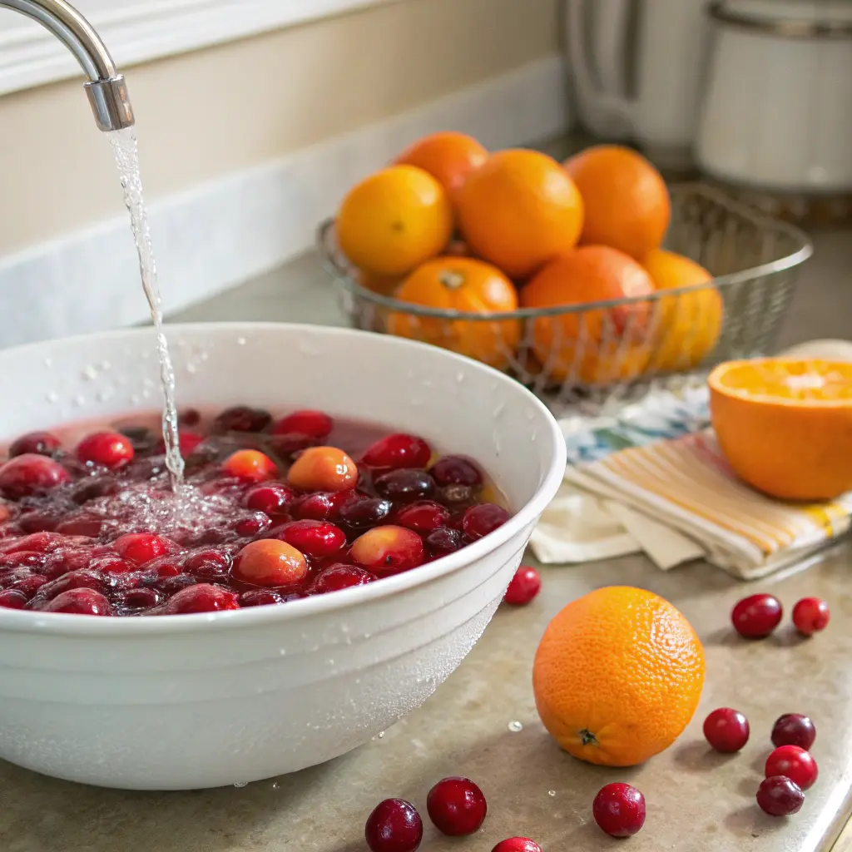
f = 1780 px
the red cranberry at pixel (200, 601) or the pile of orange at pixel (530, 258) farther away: the pile of orange
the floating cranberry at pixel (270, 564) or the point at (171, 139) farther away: the point at (171, 139)
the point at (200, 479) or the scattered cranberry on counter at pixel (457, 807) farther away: the point at (200, 479)
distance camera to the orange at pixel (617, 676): 72.7 centimetres
